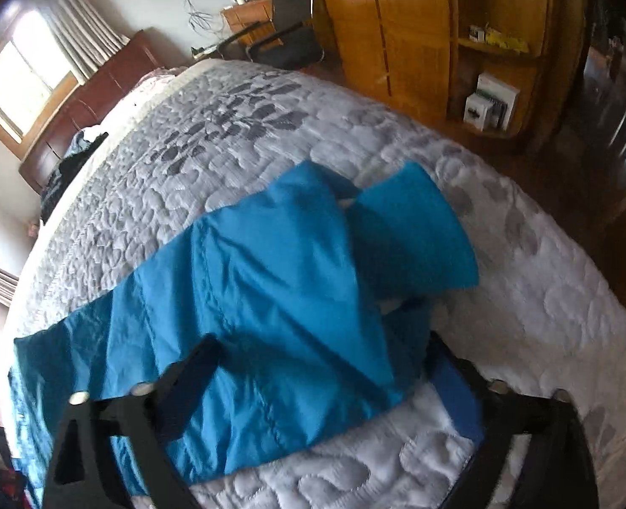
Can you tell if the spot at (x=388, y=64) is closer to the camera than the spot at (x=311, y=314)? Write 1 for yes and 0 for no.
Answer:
0
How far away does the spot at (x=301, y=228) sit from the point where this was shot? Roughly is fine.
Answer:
roughly 96 millimetres
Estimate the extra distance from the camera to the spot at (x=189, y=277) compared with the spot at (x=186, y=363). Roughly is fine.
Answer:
roughly 51 millimetres
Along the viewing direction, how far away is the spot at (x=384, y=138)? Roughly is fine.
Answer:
roughly 150 millimetres
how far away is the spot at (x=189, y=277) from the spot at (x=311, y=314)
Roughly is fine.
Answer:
roughly 76 millimetres
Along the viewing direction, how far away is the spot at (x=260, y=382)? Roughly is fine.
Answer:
roughly 94 millimetres
